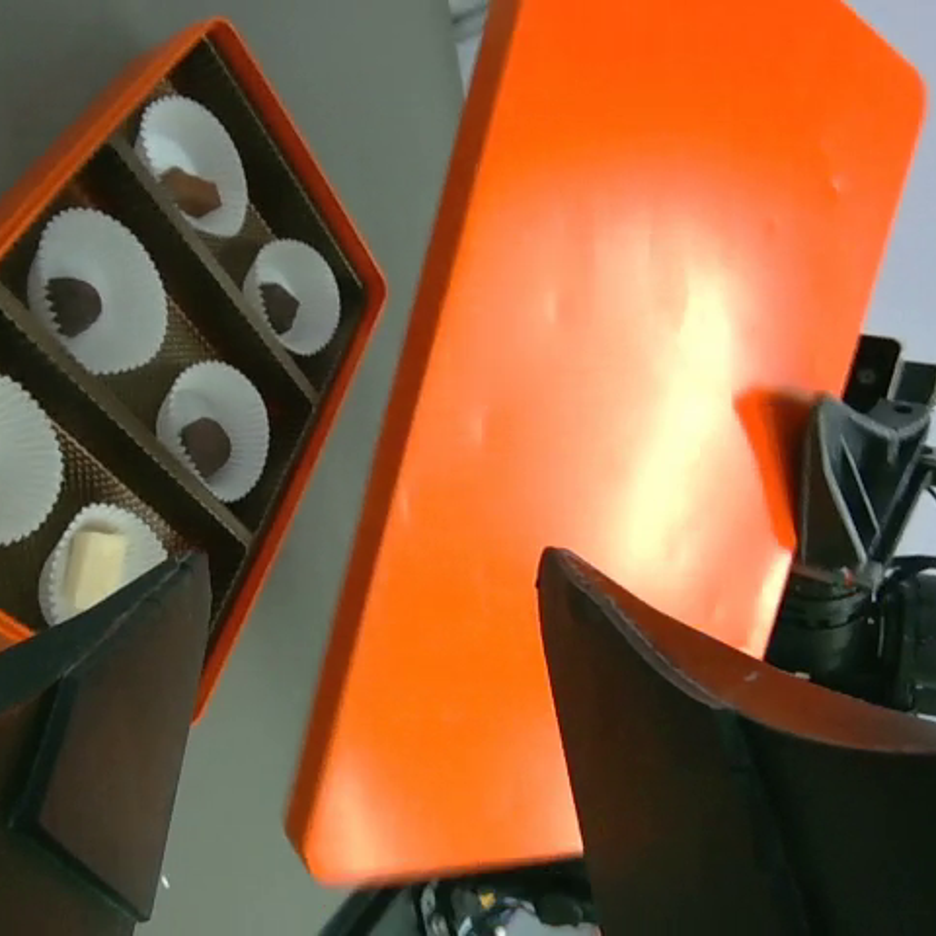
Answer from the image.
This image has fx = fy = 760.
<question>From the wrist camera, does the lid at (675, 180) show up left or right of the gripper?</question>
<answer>right</answer>
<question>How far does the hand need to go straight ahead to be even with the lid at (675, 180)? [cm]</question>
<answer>approx. 14.1 cm</answer>
